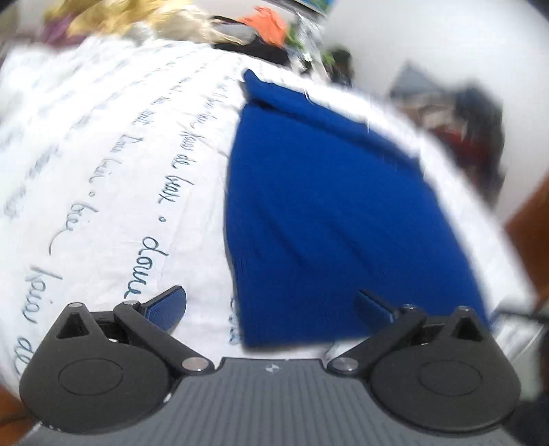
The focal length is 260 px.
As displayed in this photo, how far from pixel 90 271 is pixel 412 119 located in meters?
2.09

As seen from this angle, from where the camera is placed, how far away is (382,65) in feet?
7.18

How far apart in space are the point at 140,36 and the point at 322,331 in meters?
0.78

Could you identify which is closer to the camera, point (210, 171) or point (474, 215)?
point (210, 171)

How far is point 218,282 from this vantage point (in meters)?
0.17

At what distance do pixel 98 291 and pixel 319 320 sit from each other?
0.504 ft

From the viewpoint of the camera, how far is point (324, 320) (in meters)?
0.18

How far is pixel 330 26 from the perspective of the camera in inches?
83.60

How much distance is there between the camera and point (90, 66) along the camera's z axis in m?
0.31

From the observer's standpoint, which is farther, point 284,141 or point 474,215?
point 474,215

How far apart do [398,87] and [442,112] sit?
88.9cm

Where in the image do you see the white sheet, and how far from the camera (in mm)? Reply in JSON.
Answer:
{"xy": [113, 178], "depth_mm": 190}

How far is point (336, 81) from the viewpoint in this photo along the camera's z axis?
3.588ft

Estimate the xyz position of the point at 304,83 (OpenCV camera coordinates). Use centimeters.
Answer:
(11.0, -48.6, 73.3)

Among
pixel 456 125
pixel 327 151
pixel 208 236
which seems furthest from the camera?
pixel 456 125

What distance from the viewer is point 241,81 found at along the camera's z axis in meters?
0.49

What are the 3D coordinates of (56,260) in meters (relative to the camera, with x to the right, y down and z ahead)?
(-0.142, 0.018, 0.125)

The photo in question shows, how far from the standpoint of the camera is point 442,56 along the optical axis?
1.60 meters
